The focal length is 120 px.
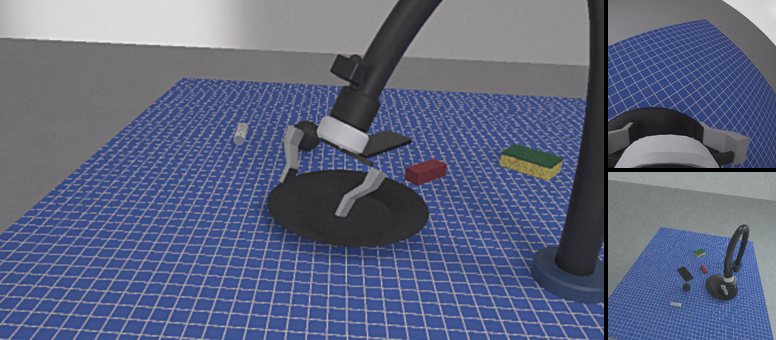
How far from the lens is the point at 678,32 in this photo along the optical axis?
341mm

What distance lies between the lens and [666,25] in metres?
1.550

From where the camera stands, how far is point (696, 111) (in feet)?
0.758

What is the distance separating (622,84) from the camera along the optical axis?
20.2 cm

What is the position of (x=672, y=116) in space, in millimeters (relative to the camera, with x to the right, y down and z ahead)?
(-32, 55, 192)

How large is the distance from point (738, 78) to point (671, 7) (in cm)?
224.0

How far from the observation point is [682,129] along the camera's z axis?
0.629ft

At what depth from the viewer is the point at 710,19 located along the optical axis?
213.6 centimetres

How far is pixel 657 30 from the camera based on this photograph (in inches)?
12.49

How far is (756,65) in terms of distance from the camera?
1866mm

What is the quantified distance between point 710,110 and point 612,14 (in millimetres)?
2104

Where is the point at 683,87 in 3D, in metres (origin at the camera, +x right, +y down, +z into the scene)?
(-0.018, 0.007, 0.248)

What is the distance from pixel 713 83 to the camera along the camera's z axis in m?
0.285

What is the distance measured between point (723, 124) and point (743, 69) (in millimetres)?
206

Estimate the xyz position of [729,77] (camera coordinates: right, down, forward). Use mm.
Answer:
(105, -18, 316)

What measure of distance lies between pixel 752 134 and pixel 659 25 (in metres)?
1.687

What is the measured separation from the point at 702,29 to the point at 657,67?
247 mm
